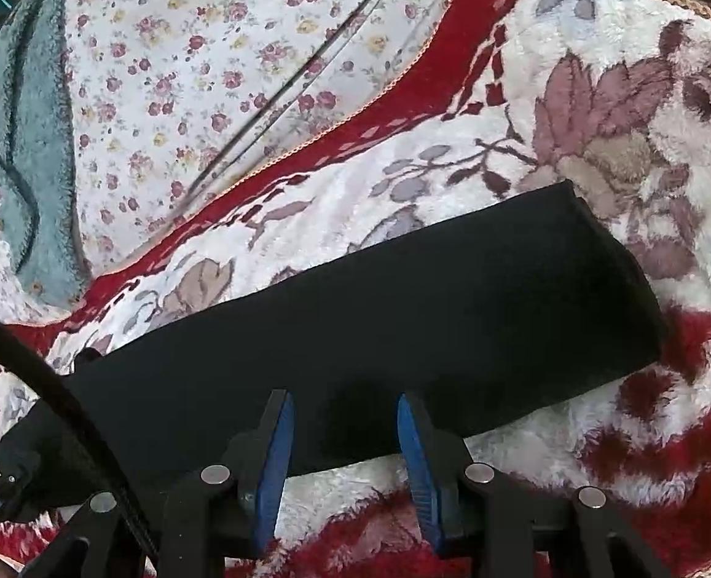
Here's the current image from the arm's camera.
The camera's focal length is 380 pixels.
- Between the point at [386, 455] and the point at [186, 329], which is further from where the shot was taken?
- the point at [186, 329]
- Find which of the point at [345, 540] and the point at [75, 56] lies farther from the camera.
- the point at [75, 56]
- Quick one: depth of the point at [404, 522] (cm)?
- 13cm
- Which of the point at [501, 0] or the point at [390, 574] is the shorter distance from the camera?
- the point at [390, 574]
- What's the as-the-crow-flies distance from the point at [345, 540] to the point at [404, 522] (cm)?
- 3cm
